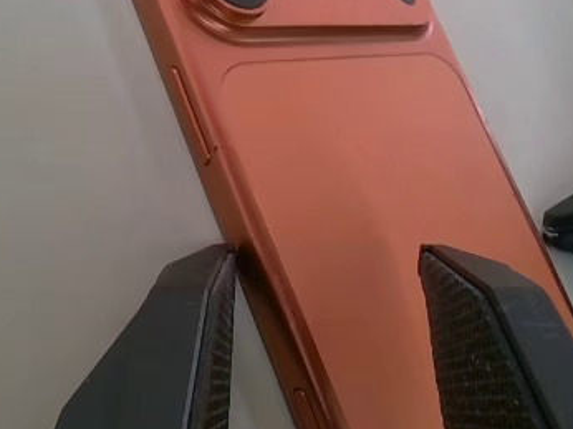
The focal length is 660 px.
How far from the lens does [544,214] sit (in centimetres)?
17.5

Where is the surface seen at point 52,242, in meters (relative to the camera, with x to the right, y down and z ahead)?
(-0.035, 0.004, 0.097)

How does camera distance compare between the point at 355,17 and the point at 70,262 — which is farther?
the point at 355,17

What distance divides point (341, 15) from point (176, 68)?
4.6 centimetres

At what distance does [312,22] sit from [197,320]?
8.1 centimetres

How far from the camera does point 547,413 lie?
0.204 ft

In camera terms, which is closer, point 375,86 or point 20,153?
point 20,153

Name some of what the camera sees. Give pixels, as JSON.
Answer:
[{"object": "phone", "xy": [350, 158]}]

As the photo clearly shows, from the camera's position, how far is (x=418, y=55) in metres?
0.15

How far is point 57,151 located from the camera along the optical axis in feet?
0.34

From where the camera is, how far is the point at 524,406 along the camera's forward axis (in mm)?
64

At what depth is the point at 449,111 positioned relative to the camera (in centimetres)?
15.8

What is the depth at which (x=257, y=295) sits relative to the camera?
10.5 centimetres

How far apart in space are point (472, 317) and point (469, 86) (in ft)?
0.33

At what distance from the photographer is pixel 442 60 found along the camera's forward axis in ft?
0.53

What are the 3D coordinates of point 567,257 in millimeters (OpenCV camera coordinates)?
(75, 12, 176)

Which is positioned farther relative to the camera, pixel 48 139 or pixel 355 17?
pixel 355 17

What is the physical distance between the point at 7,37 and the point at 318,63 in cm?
6.0
